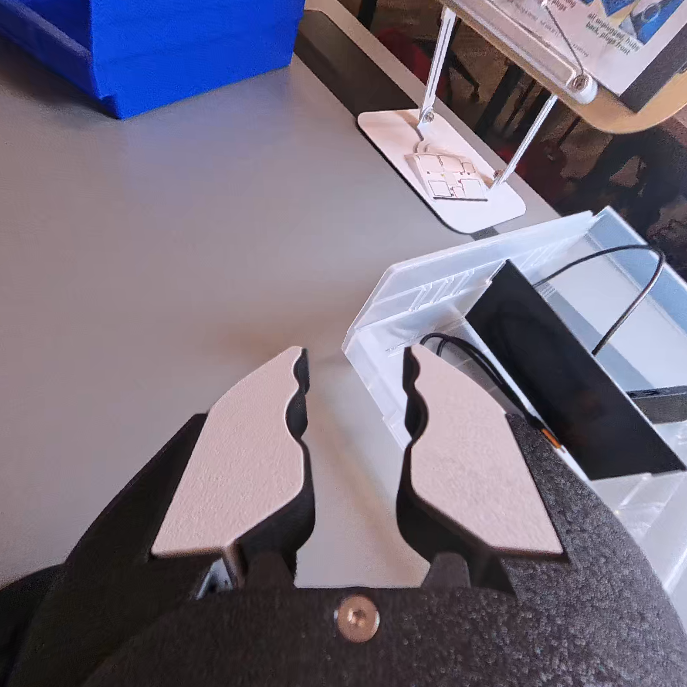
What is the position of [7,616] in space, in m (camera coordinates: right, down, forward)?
(-0.147, 0.121, 0.151)

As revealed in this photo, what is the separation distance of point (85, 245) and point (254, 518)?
0.983ft

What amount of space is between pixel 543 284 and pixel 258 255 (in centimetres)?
32.8

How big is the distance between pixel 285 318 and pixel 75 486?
17.6 cm

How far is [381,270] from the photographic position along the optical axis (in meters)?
0.359

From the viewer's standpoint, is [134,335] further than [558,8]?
No

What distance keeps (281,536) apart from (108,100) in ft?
1.419

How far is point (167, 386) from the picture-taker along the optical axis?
24.2 centimetres

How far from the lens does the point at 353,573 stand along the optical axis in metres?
0.209

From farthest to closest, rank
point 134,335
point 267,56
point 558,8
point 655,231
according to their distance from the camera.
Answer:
point 655,231 > point 267,56 > point 558,8 > point 134,335

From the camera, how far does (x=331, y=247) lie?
356mm

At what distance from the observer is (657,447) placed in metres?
0.232

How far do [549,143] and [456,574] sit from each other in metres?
2.192

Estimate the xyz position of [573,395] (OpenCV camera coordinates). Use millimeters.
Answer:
(188, 44, 274)

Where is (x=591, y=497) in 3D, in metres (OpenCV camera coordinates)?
(0.051, 0.032, 0.067)

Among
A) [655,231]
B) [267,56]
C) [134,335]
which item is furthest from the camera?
[655,231]

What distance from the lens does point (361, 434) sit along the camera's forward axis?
260 millimetres

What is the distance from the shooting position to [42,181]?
0.993ft

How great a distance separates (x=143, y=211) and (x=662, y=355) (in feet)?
1.617

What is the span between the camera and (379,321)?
25.3 cm

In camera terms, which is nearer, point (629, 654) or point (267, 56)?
point (629, 654)

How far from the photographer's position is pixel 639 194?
1969 millimetres
